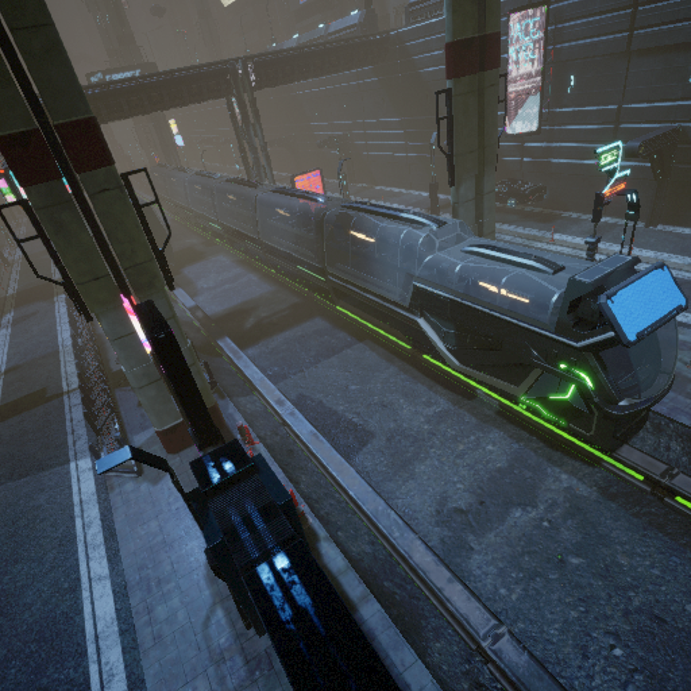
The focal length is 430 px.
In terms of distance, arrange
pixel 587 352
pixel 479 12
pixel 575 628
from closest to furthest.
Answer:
pixel 575 628 < pixel 587 352 < pixel 479 12

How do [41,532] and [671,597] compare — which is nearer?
[671,597]

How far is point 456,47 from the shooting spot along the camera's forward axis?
15389 millimetres

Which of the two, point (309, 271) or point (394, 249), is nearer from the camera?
point (394, 249)

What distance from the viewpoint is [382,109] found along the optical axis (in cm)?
3972

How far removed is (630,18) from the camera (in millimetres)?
22129

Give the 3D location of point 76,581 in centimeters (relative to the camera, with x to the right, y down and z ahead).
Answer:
(-731, 641, 1129)

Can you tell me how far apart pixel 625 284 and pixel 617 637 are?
25.9ft

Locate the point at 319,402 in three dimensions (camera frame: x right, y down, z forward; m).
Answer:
(-1.11, 2.43, 17.89)

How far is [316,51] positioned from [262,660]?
1455 inches

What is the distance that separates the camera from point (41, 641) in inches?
394

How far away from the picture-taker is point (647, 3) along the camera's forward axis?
2157 centimetres

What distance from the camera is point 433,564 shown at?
34.5 feet

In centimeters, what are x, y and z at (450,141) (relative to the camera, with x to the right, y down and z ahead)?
(397, -776, 1691)

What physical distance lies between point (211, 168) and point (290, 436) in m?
76.9

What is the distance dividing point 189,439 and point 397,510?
7.58 m

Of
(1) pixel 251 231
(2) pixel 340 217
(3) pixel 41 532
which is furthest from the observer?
(1) pixel 251 231

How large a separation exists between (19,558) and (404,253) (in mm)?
15859

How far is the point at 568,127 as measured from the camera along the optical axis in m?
26.6

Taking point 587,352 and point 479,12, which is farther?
point 479,12

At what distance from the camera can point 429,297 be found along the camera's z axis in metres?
15.3

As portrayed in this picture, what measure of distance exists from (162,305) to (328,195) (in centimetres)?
3531

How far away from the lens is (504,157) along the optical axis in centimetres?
3124
